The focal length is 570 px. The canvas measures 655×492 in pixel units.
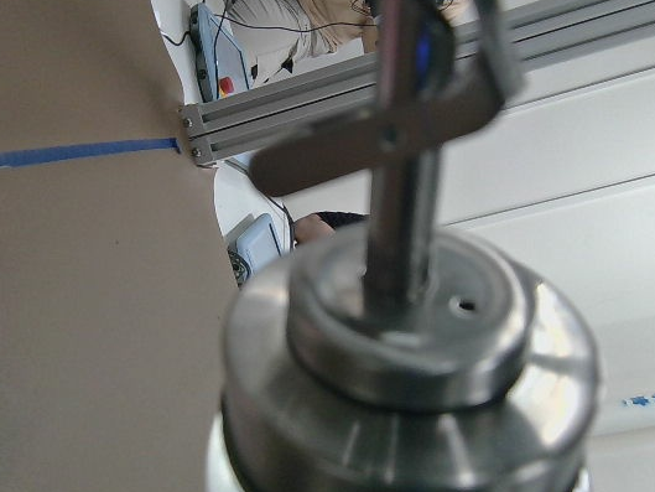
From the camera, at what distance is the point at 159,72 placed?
1.958ft

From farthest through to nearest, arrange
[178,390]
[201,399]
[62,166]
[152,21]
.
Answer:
[152,21] → [201,399] → [178,390] → [62,166]

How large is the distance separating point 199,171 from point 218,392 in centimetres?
23.4

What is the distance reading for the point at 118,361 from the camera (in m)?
0.413

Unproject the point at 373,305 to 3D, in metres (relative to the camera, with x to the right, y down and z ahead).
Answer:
(0.010, 0.013, 0.129)

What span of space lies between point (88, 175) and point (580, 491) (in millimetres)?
395

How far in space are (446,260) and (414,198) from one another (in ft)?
0.078

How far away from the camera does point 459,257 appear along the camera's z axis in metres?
0.142

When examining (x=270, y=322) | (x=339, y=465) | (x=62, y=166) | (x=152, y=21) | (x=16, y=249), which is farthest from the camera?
(x=152, y=21)

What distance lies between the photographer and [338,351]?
12.0 cm

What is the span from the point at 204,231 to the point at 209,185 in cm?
5.8

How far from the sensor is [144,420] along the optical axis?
1.403 ft

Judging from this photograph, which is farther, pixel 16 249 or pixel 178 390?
pixel 178 390

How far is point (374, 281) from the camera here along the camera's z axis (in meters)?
0.133

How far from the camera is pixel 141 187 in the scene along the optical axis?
0.503 meters

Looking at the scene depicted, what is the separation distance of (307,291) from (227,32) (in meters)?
1.118

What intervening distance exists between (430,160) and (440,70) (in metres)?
0.019

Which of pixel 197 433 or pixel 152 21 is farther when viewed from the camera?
pixel 152 21

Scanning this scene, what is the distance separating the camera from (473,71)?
0.381 ft

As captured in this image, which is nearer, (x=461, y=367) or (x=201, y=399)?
(x=461, y=367)

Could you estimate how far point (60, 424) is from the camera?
342mm

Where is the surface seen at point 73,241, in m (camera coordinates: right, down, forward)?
(-0.176, -0.003, 0.394)

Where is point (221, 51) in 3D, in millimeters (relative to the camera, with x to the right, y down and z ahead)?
(-202, -370, 1074)
